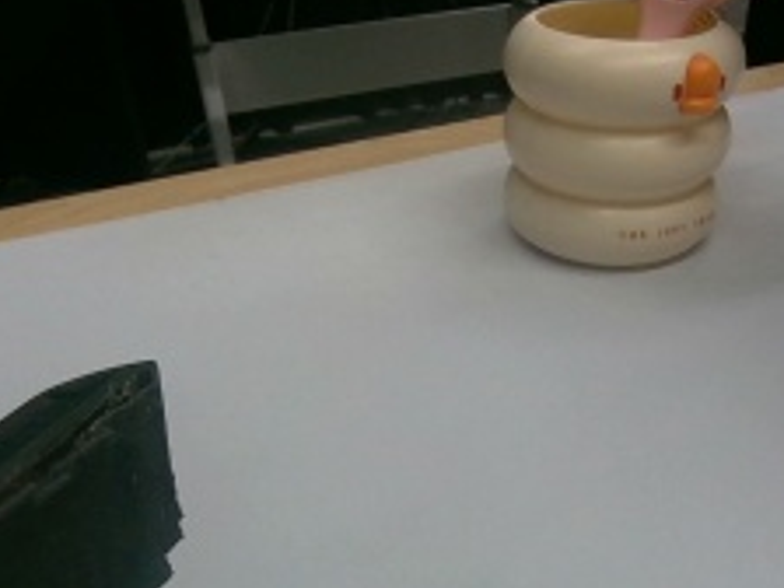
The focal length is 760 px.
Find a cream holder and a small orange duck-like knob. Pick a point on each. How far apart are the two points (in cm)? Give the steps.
Cream holder: at (617, 120), depth ≈ 30.7 cm
Small orange duck-like knob: at (698, 92), depth ≈ 29.8 cm
Gap across the image ≈ 3.1 cm
Depth gap = 30.7 − 29.8 = 0.9 cm
Distance = √(gap across the image² + depth gap²) = √(3.1² + 0.9²) = 3.2 cm
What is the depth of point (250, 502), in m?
0.241
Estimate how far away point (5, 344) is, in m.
0.314
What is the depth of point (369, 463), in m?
0.254
